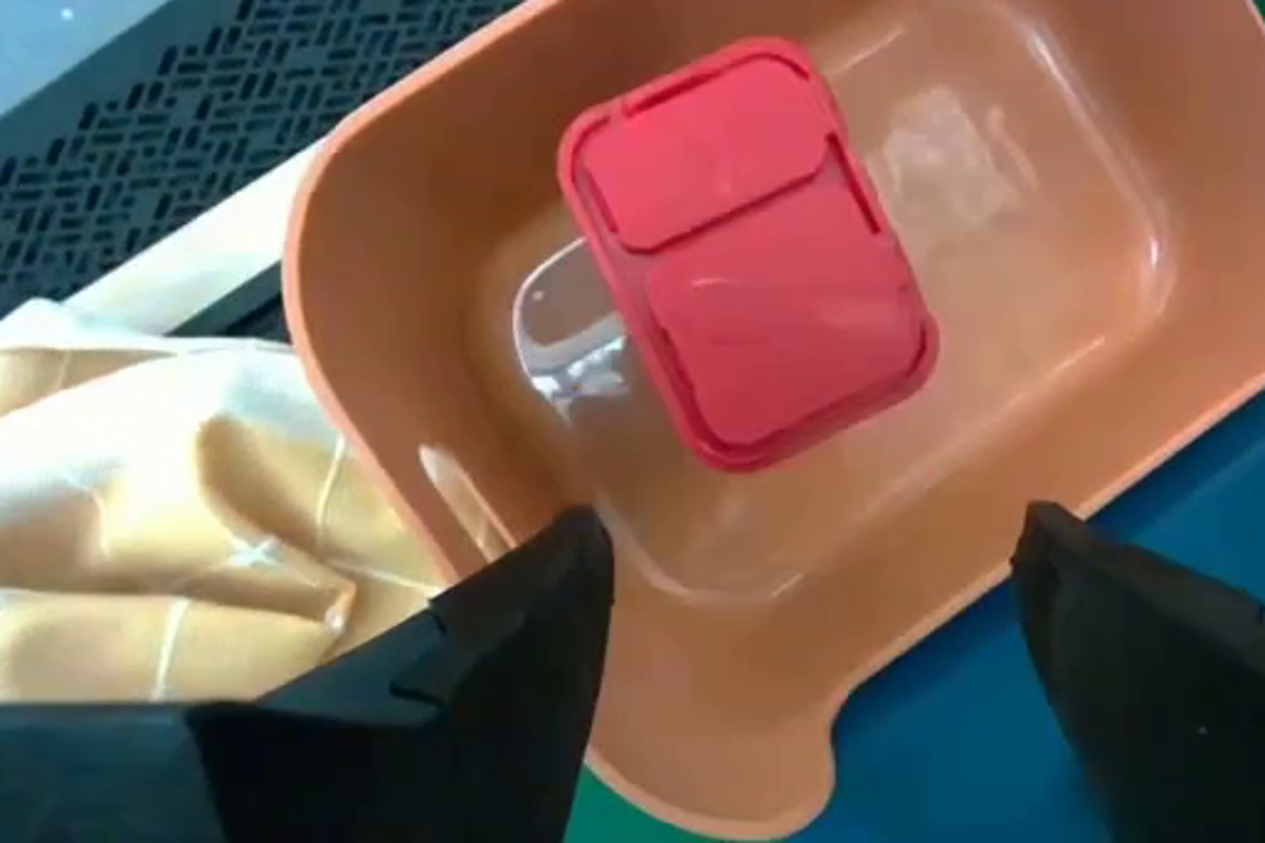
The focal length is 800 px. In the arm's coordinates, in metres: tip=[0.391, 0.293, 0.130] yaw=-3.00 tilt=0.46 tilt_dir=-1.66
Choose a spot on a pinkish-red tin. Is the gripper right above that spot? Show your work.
Pinkish-red tin: pixel (750, 247)
Going straight down, the gripper lands at: (732, 516)
Offset right in the picture ≈ -0.007 m (as if seen from straight overhead; perspective puts the point's pixel right of the landing spot)
Offset up in the picture ≈ 0.045 m
Picture right, in the arm's axes = (cos(yaw), sin(yaw)) = (cos(-3.00), sin(-3.00)) = (-0.990, -0.141)
Picture up, in the arm's axes = (-sin(yaw), cos(yaw)) = (0.141, -0.990)
Move = offset right · picture right + offset up · picture up = -0.007 · (-0.990, -0.141) + 0.045 · (0.141, -0.990) = (0.013, -0.044) m
Target = tip + move = (0.391, 0.293) + (0.013, -0.044) = (0.404, 0.249) m
Distance to move = √(0.013² + (-0.044)²) = 0.046 m
Lined up (within 0.02 m)? 0.046 ≥ 0.02, so no
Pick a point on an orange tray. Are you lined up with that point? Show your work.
Orange tray: pixel (385, 326)
Going straight down, the gripper lands at: (732, 516)
Offset right in the picture ≈ -0.068 m
Offset up in the picture ≈ 0.035 m
Picture right, in the arm's axes = (cos(yaw), sin(yaw)) = (cos(-3.00), sin(-3.00)) = (-0.990, -0.141)
Picture up, in the arm's axes = (-sin(yaw), cos(yaw)) = (0.141, -0.990)
Move = offset right · picture right + offset up · picture up = -0.068 · (-0.990, -0.141) + 0.035 · (0.141, -0.990) = (0.072, -0.025) m
Target = tip + move = (0.391, 0.293) + (0.072, -0.025) = (0.463, 0.268) m
Distance to move = √(0.072² + (-0.025)²) = 0.076 m
Lined up (within 0.02 m)? 0.076 ≥ 0.02, so no
